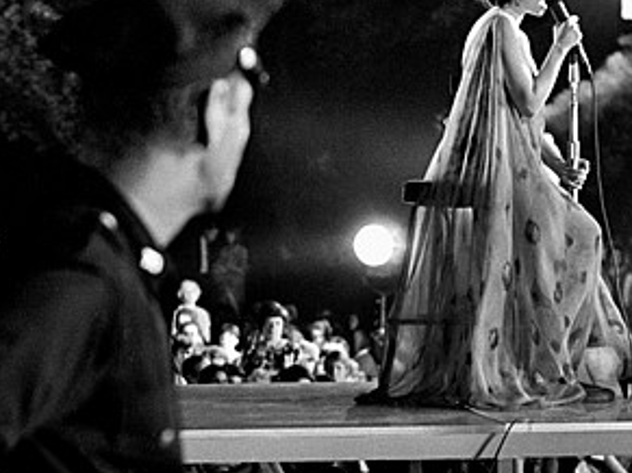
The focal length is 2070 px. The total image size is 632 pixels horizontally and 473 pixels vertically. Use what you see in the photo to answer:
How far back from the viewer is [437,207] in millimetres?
7596

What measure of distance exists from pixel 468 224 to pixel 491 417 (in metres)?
0.80

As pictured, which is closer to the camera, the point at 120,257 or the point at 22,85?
the point at 120,257

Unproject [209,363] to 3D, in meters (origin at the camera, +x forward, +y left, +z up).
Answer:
(12.88, 0.66, -0.79)

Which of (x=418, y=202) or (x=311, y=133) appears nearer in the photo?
(x=418, y=202)

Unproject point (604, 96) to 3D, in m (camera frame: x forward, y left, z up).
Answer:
(21.46, -2.93, 1.42)

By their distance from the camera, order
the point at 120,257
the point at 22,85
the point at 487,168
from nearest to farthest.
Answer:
1. the point at 120,257
2. the point at 487,168
3. the point at 22,85

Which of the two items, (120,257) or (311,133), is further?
(311,133)

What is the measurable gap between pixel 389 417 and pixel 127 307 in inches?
184

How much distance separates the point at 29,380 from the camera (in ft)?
8.02

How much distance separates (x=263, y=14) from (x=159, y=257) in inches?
16.5

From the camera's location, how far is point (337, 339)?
1590 centimetres

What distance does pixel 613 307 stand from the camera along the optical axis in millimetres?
7935

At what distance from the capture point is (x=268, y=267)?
83.6ft

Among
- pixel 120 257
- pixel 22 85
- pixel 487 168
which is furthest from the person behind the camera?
pixel 22 85

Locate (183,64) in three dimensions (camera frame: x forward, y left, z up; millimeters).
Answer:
(2718, 174, 227)

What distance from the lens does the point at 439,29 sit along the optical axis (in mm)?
22342

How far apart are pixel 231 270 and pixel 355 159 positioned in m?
4.61

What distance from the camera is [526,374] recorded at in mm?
7505

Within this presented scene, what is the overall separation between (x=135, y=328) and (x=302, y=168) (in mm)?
22980

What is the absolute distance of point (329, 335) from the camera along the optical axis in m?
16.1

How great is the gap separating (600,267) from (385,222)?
16.8 metres

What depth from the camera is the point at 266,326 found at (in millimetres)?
13976
